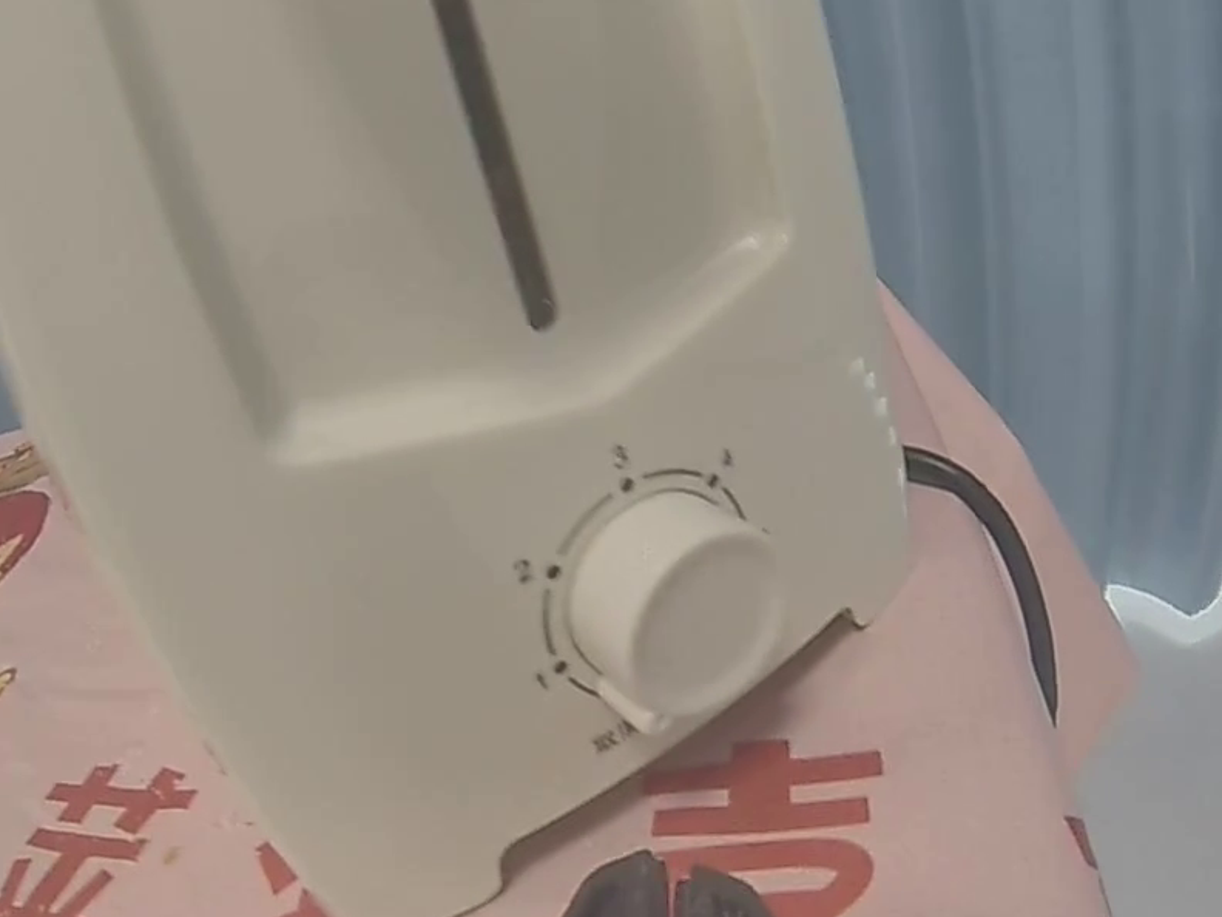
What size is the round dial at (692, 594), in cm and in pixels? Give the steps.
Actual size ≈ 2.8 cm
Edges: (583, 651), (773, 553)
Size in pixels = √((773 - 583)² + (651 - 553)²) = 214 px
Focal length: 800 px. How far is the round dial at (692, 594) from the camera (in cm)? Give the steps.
Depth = focal length × actual size / size in pixels = 800 × 2.8 / 214 = 10.5 cm
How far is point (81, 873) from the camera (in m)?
0.131
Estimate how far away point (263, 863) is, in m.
0.129
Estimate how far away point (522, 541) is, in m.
0.096
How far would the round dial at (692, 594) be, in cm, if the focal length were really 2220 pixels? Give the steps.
Depth = focal length × actual size / size in pixels = 2220 × 2.8 / 214 = 29.0 cm
